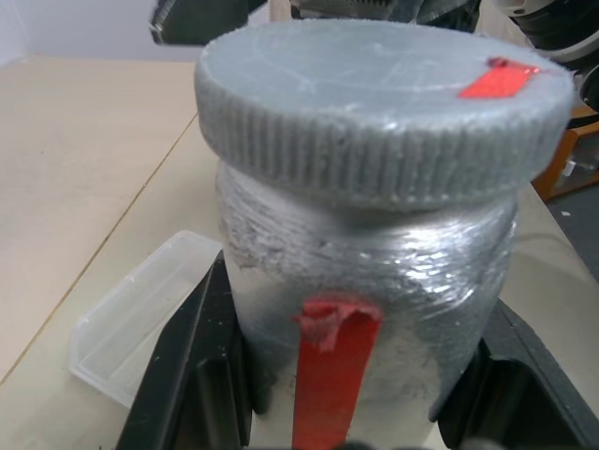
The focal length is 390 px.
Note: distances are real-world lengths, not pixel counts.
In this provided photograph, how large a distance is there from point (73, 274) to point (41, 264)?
0.104 ft

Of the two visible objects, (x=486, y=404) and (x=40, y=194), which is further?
(x=40, y=194)

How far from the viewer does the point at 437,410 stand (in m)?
0.068

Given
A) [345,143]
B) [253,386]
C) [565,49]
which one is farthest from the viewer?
[565,49]

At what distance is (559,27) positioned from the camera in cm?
23.6

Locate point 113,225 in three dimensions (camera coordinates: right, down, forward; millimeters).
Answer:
(-160, 0, 329)

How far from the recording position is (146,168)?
1.308 feet

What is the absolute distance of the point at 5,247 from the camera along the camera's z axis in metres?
0.308

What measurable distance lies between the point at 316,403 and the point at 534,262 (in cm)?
29.3

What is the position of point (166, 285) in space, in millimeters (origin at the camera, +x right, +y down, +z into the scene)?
(-95, 43, 273)

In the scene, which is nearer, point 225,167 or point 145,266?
point 225,167

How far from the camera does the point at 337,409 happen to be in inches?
2.38

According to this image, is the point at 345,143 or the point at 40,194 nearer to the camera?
the point at 345,143

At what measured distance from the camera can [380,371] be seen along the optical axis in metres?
0.057

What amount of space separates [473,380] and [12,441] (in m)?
0.242

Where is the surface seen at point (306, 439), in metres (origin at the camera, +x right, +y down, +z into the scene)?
(0.001, 0.037, 0.066)

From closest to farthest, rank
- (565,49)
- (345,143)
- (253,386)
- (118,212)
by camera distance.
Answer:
(345,143) → (253,386) → (565,49) → (118,212)

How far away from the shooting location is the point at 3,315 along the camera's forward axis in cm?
25.8

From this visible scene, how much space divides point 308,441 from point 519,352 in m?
0.038

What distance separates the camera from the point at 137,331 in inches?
9.60

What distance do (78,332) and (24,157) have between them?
0.277m

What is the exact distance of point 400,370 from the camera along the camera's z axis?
0.057 meters

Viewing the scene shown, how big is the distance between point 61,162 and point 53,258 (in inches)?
6.06
